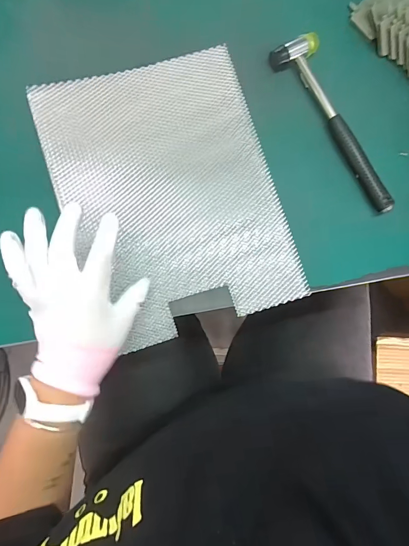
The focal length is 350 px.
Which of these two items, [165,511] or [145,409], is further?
[145,409]

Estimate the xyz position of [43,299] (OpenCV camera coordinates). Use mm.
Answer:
(-150, 25, 326)

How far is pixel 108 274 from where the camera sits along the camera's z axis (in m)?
0.330

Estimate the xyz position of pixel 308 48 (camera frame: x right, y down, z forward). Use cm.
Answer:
(13.1, -28.2, 44.0)

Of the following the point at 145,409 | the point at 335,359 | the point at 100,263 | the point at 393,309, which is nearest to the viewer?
the point at 100,263

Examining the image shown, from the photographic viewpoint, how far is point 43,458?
1.115ft

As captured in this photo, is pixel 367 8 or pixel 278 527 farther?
pixel 367 8

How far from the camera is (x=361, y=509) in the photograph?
209 mm

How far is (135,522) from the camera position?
0.750 ft

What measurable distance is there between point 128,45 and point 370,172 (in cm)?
40.4

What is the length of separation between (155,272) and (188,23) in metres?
0.403

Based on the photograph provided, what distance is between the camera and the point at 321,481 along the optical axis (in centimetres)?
22.6

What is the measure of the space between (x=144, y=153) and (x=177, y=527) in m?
0.377

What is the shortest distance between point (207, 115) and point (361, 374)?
0.463 metres

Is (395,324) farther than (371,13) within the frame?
Yes

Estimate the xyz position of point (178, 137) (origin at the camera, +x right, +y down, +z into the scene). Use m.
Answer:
(-0.033, -0.169, 0.436)

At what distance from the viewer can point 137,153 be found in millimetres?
430

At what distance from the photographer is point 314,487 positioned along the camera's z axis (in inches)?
8.85

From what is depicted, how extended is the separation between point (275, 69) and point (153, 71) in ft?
0.514

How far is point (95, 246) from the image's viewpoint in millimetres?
324

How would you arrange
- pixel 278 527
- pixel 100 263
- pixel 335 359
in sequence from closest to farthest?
1. pixel 278 527
2. pixel 100 263
3. pixel 335 359

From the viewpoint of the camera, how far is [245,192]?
16.87 inches

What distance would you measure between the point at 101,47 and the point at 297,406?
0.554 meters
